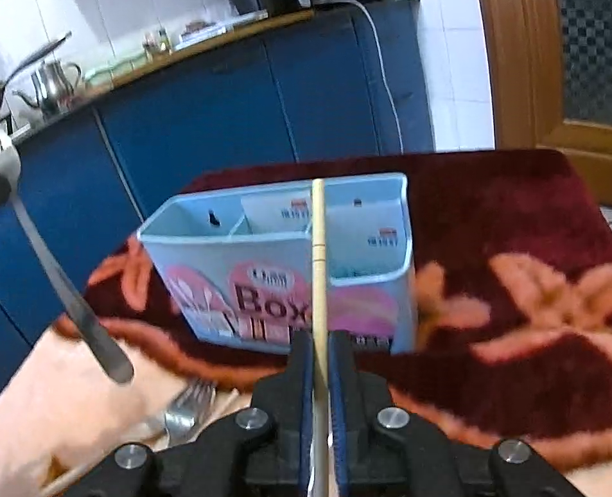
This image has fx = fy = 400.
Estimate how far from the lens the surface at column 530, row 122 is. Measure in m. 1.201 m
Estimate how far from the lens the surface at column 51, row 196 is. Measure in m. 0.669 m
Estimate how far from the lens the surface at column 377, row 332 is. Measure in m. 0.255 m
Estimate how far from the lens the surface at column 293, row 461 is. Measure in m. 0.072 m
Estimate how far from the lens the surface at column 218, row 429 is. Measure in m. 0.074 m
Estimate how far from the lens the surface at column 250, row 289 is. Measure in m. 0.258 m
